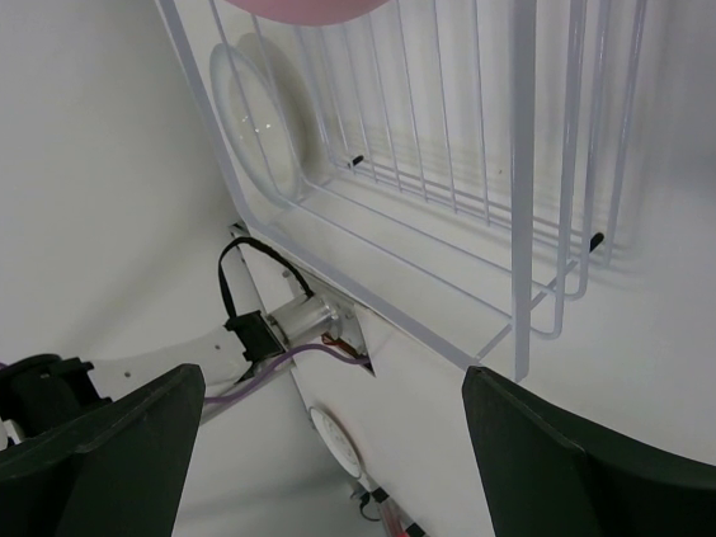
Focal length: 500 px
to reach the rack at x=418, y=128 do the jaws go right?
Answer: yes
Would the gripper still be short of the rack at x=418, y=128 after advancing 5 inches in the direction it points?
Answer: yes
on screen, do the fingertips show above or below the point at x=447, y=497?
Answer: above
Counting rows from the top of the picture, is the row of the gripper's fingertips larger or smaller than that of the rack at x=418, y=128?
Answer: larger
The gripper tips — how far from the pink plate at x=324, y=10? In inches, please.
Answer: 5.1
